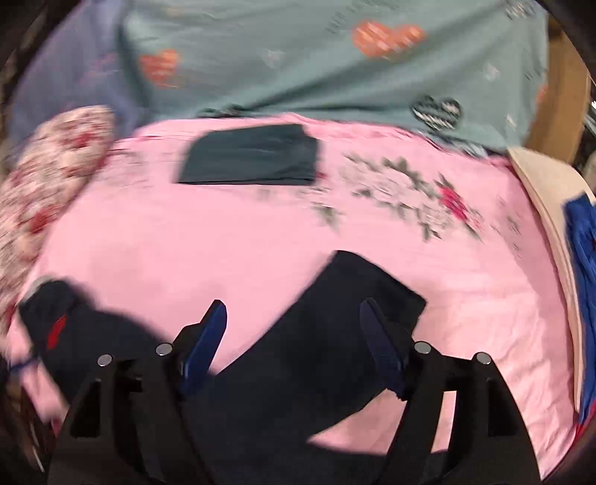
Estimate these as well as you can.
Which is closer to where the photo was taken from, point column 376, row 57 or point column 286, row 260?
Answer: Point column 286, row 260 is nearer.
What's the length of the vector from point column 153, row 272 to point column 174, row 224? Give it in centimeters. A rough figure will do.
Answer: 9 centimeters
Give me the depth of point column 370, row 110. Give it in centimeters. A rough figure will do.
Answer: Close to 48 centimeters.
Say the depth of point column 301, row 65. Give it in centimeters. A rough figure will do.
Answer: Roughly 42 centimeters.
Who is nearer to the camera, point column 174, row 224 or point column 462, row 140?
Answer: Point column 174, row 224 is in front.
distance from camera to point column 153, row 272? Give it in centimeters. A rough figure will do.
Answer: Depth: 27 centimeters.
